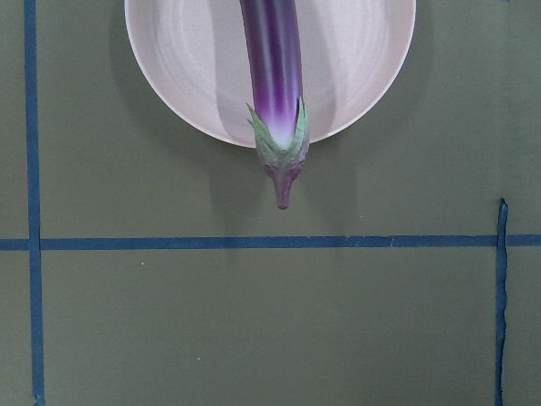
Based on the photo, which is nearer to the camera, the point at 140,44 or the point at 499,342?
the point at 140,44

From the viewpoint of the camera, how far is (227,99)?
35.5cm

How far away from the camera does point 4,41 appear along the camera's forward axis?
360mm

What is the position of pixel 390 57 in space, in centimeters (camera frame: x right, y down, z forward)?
(9.6, -11.6, 34.2)

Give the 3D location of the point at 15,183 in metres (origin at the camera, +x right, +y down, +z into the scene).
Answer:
(-0.219, -0.017, 0.363)

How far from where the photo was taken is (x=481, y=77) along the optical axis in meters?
0.366

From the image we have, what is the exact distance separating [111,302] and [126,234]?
0.061m

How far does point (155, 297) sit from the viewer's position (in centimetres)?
36.7

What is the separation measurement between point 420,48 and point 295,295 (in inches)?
9.33

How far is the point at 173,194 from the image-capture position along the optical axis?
14.36 inches

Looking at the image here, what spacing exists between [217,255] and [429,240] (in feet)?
0.602

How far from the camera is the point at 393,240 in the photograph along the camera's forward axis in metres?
0.368

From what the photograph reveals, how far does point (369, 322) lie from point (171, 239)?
0.614 feet

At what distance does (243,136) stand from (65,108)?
158mm

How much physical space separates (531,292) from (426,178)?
0.446 ft

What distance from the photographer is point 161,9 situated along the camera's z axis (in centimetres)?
34.8

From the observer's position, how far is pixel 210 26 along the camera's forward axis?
35.6cm

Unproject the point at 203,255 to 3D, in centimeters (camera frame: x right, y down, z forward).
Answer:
(-5.8, 4.5, 36.6)

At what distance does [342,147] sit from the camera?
0.366 meters

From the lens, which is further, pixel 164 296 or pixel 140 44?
pixel 164 296

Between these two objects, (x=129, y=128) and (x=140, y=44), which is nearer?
(x=140, y=44)
